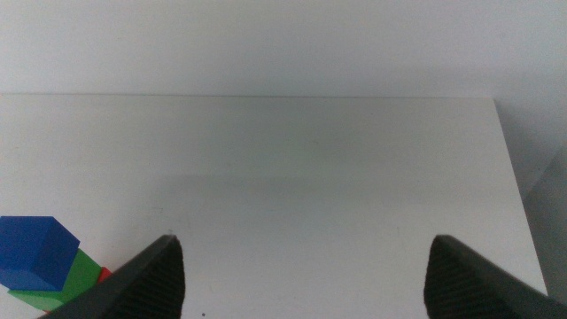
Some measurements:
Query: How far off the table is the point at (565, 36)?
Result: 115 mm
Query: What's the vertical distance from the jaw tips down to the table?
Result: 341 mm
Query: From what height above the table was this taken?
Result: 454 mm
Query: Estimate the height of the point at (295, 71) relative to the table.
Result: 44 mm
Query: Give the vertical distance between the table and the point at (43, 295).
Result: 99 mm
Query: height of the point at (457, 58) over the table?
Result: 75 mm
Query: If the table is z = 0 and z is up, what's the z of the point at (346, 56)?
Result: 75 mm
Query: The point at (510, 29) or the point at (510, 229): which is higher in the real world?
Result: The point at (510, 29)
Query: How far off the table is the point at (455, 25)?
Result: 129 mm
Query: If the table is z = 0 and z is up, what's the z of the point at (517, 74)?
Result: 49 mm
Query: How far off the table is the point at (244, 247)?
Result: 0 mm
